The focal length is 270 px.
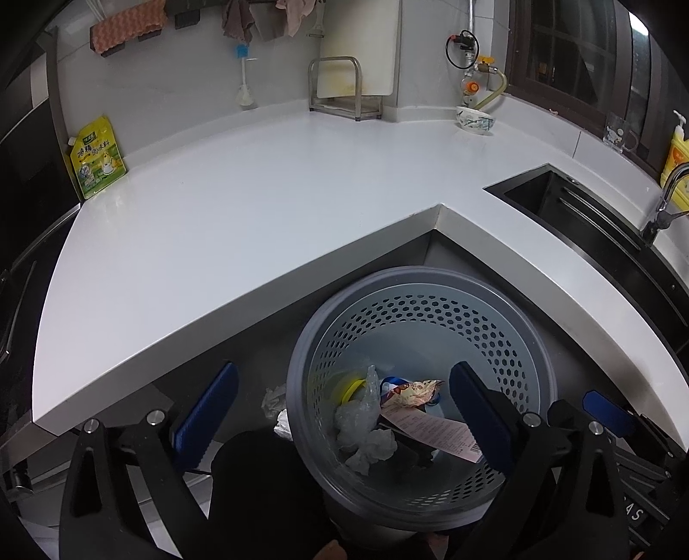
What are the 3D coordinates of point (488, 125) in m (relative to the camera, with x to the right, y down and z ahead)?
(0.377, -0.429, 0.520)

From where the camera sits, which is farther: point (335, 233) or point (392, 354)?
point (392, 354)

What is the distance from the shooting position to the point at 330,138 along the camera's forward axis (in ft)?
1.42

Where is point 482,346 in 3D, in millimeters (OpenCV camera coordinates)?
(183, 76, 309)

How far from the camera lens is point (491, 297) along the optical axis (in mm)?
270

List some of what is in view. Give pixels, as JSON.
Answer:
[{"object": "bin", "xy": [422, 512]}]

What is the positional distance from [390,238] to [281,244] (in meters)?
0.11

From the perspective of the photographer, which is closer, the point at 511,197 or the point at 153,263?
the point at 153,263

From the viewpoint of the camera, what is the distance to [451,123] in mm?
619

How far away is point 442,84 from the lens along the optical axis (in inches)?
21.63

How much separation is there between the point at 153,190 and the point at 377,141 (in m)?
0.40

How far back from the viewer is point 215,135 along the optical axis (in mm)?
522

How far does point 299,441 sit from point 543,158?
0.83 m

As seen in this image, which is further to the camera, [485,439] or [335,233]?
[335,233]

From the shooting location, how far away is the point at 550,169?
17.78 inches

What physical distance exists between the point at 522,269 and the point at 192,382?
1.129ft

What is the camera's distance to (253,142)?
0.44 meters

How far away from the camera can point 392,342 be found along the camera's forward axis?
37.0 cm
